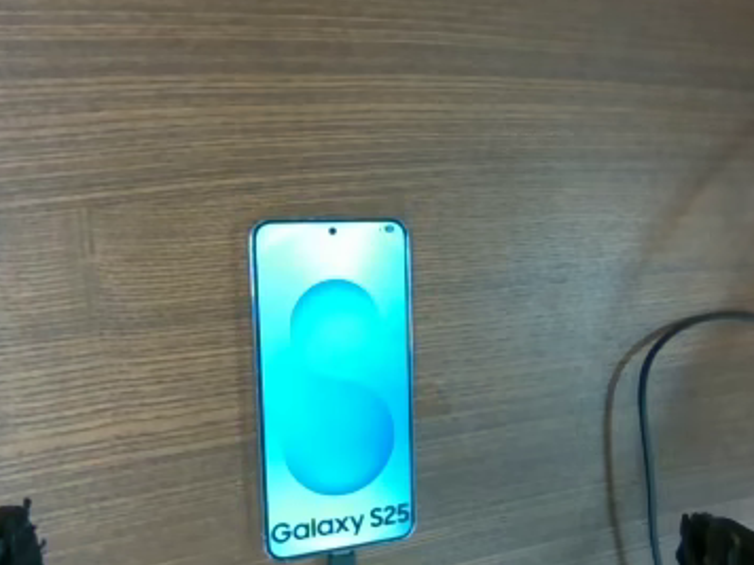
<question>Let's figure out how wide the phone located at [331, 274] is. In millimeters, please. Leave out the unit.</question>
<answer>69</answer>
